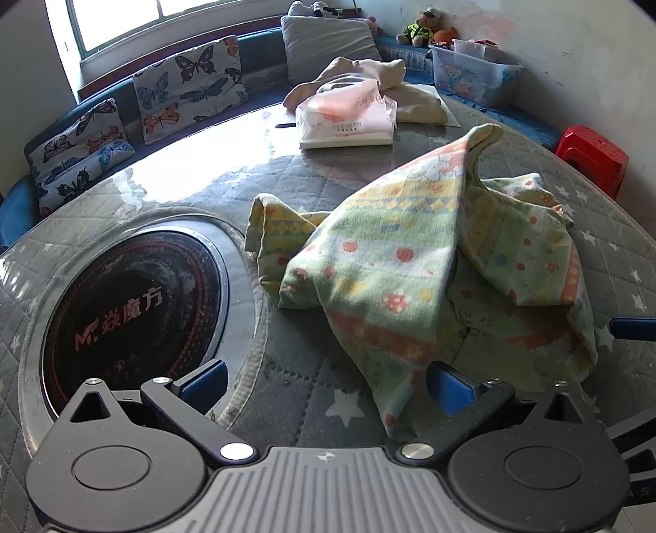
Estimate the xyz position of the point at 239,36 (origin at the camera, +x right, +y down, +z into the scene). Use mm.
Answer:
(-548, -1450, 1482)

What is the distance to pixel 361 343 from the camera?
156 millimetres

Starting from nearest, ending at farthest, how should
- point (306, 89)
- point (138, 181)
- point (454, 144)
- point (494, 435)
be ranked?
point (494, 435) < point (454, 144) < point (138, 181) < point (306, 89)

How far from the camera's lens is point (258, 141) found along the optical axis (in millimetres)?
419

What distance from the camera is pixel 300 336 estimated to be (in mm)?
211

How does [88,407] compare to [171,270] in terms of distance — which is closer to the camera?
[88,407]

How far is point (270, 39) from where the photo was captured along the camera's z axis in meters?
1.476

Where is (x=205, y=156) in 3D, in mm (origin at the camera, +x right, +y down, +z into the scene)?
(-180, -165, 412)

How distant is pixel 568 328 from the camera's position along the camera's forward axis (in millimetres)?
176

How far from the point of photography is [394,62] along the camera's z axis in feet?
1.395

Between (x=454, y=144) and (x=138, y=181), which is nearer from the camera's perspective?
(x=454, y=144)

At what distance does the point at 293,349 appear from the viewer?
20.5 cm

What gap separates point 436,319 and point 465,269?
94 millimetres

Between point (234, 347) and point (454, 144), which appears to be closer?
point (454, 144)

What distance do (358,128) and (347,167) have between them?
0.057 m

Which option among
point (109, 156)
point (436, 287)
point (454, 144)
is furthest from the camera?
point (109, 156)

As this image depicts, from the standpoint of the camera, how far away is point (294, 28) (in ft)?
4.742

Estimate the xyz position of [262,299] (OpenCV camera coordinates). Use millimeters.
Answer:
(-50, 25, 233)

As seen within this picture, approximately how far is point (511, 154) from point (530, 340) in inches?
11.89

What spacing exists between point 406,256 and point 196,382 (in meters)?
0.116

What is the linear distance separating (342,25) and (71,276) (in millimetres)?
2029

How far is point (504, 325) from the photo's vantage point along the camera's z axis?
18.9cm

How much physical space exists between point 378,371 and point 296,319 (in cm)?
8.1
